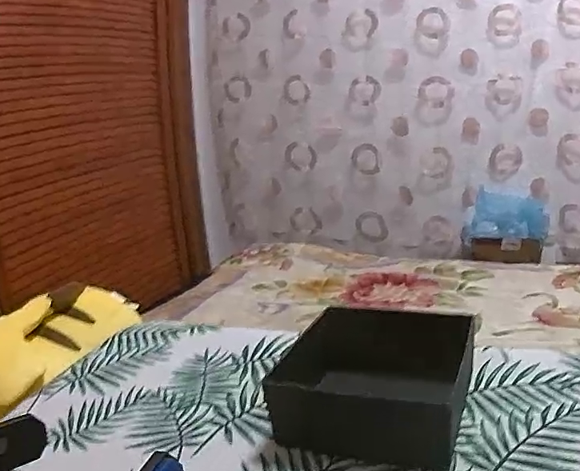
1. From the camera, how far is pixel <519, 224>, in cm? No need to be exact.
It's about 195 cm away.
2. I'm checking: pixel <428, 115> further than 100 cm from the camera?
yes
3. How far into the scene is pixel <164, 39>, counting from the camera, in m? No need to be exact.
Roughly 1.42 m from the viewpoint.
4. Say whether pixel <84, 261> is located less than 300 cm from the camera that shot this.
yes
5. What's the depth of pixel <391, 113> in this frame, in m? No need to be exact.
Pixel <391, 113> sits about 2.15 m away.
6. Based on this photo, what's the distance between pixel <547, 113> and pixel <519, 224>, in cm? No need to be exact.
Roughly 52 cm.
